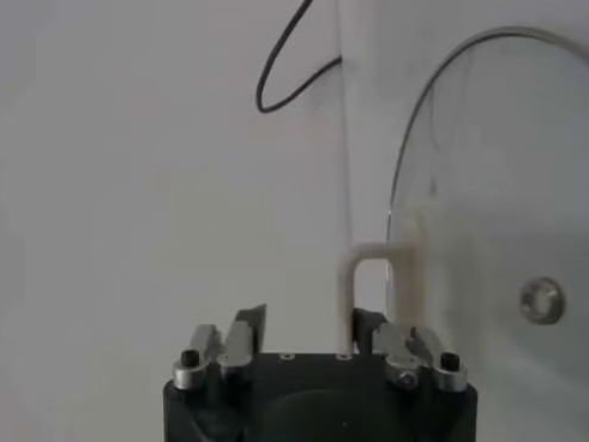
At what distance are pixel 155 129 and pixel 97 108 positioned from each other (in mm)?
82

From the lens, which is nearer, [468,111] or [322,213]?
[468,111]

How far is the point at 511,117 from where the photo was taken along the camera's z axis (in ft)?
0.598

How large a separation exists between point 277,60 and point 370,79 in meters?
0.181

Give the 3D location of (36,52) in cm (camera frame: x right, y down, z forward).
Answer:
(-34.8, -22.7, 52.3)

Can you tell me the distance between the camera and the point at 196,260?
1.747 ft

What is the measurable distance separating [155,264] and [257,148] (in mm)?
210

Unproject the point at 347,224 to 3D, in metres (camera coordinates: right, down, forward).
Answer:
(0.072, 0.004, 0.545)

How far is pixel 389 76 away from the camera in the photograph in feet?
1.169

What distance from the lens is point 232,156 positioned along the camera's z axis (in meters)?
0.539

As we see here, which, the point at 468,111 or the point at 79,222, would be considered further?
the point at 79,222

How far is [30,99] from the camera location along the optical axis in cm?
52.2

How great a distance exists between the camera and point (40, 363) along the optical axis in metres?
0.517

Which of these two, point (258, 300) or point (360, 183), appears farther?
point (258, 300)

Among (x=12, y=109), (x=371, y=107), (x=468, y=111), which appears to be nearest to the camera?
(x=468, y=111)

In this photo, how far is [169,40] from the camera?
538mm

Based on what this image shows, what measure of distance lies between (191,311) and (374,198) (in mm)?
289

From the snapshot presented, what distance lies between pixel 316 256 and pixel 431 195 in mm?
288

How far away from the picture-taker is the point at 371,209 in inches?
17.15

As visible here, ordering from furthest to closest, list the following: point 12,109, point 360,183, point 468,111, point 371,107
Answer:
point 12,109 > point 360,183 > point 371,107 > point 468,111

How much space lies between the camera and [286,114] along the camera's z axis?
21.46 inches

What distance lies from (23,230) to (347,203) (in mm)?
440

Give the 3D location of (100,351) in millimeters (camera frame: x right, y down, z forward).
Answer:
(-261, 175, 522)
